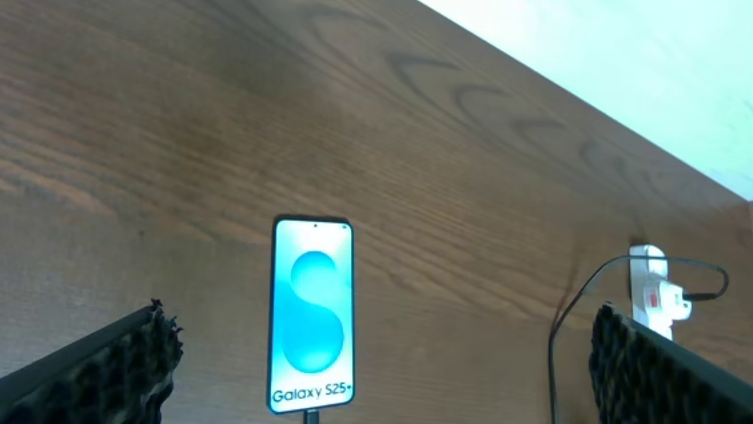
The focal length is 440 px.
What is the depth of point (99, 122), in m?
0.331
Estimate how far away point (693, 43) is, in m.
0.544
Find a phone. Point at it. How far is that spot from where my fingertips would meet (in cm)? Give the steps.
Where the fingertips would meet: pixel (384, 337), depth ≈ 9.5 cm
Phone: pixel (310, 348), depth ≈ 36.6 cm
Forward = object depth − fingertip depth = 36.6 − 9.5 = 27.1 cm
Right of the fingertips ≈ -6.6 cm
Down from the fingertips ≈ 10.5 cm
Straight-line distance = √(forward² + right² + down²) = √(27.1² + (-6.6)² + 10.5²) = 29.8 cm
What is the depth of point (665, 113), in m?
0.686
